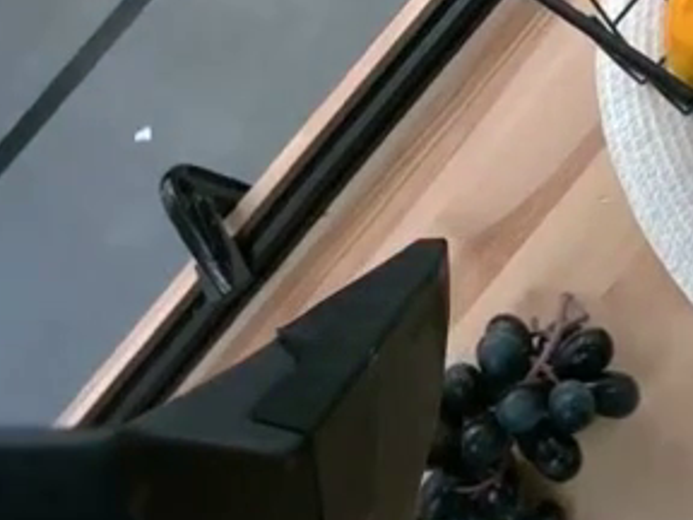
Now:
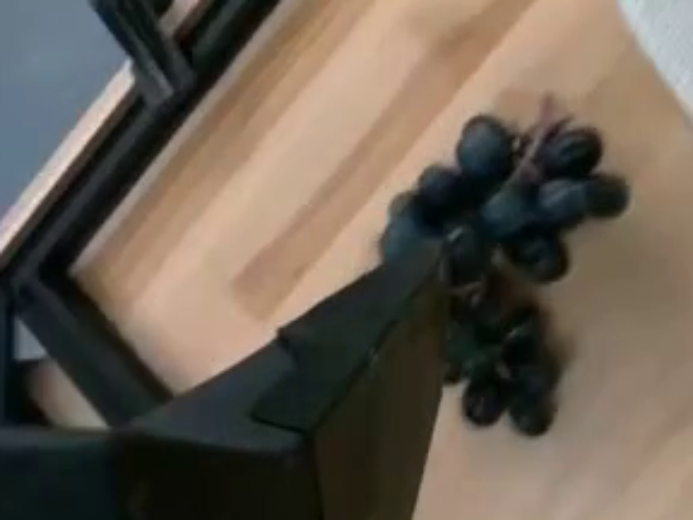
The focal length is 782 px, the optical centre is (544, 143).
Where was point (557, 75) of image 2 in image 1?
[575, 275]
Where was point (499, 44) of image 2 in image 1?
[522, 246]
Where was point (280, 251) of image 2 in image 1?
hidden
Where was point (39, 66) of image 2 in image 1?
[122, 241]
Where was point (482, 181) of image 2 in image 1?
[500, 380]
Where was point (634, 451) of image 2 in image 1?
out of view
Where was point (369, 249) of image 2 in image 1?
hidden
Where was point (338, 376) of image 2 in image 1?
on the gripper
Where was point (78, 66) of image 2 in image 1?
[156, 241]
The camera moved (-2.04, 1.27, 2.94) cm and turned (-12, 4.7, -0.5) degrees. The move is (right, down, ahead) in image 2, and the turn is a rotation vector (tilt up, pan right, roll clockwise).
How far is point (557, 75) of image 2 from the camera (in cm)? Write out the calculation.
Match in image 1: (575, 275)
Lens distortion: small
With the camera's turn undone = (575, 275) rotated by (12, -4.7, 0.5) degrees = (510, 110)
Disparity in x = 510 - 557 = -47 px
Pixels from centre = 510 - 544 = -34 px
Depth = (focal length * move right - pixels from centre * move ahead) / disparity = (782 * (-2.04) - (-34) * 2.94) / (-47) = (-1595.28 - (-99.96)) / (-47) = -1495.32 / (-47) = 31.8 cm
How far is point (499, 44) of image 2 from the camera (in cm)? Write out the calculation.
Match in image 1: (522, 246)
Lens distortion: small
With the camera's turn undone = (522, 246) rotated by (12, -4.7, 0.5) degrees = (457, 81)
Disparity in x = 457 - 499 = -42 px
Pixels from centre = 457 - 544 = -87 px
Depth = (focal length * move right - pixels from centre * move ahead) / disparity = (782 * (-2.04) - (-87) * 2.94) / (-42) = (-1595.28 - (-255.78)) / (-42) = -1339.5 / (-42) = 31.9 cm
